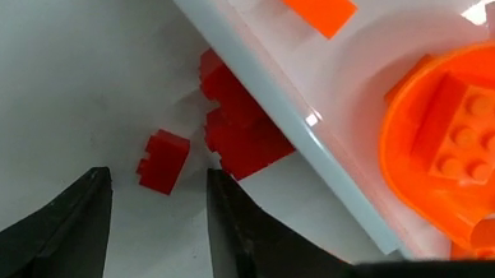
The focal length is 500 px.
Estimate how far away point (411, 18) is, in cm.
12.6
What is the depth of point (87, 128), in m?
0.147
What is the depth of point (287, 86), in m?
0.132
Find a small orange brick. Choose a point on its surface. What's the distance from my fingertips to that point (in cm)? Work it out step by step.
Where the fingertips would meet: at (154, 178), depth ≈ 14.9 cm
Small orange brick: at (472, 120), depth ≈ 11.5 cm
Forward = object depth - fingertip depth = 11.5 - 14.9 = -3.4 cm
Right of the fingertips ≈ 7.5 cm
Down from the fingertips ≈ -1.7 cm
Total distance = sqrt(forward^2 + right^2 + down^2) = sqrt((-3.4)^2 + 7.5^2 + (-1.7)^2) = 8.4 cm
